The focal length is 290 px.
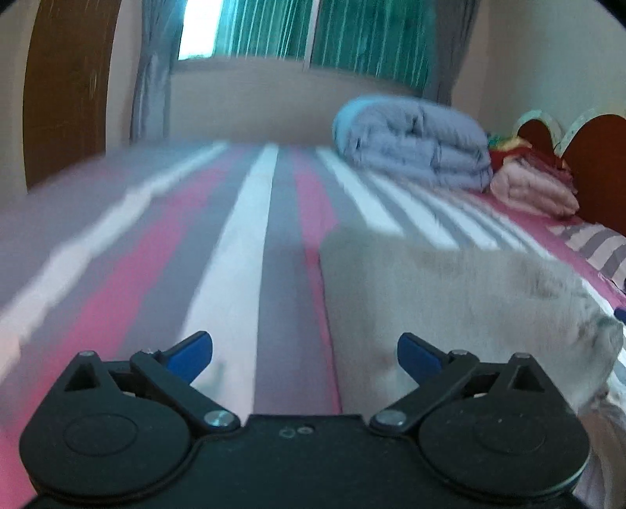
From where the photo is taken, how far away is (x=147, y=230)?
34.5 cm

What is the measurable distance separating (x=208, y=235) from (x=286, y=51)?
166.2cm

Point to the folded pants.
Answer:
(449, 297)

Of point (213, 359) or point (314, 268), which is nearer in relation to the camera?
point (213, 359)

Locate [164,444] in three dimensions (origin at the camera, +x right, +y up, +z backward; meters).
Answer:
(-0.030, -0.037, -0.048)

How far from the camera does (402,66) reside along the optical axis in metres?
1.51

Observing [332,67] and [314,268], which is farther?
[332,67]

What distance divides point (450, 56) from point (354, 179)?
149.2 cm

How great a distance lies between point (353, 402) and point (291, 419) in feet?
0.37

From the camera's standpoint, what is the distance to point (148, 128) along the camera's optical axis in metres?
1.34

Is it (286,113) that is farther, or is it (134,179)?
(286,113)

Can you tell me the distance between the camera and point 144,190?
1.616ft

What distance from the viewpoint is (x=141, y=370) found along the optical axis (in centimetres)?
7.7

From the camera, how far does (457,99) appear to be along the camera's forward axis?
1567mm

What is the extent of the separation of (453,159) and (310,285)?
84.9 cm

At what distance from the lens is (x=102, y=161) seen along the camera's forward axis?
72.1 centimetres

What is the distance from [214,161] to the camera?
74.9 cm

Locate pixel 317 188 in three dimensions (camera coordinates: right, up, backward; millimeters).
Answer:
(20, 160, -590)
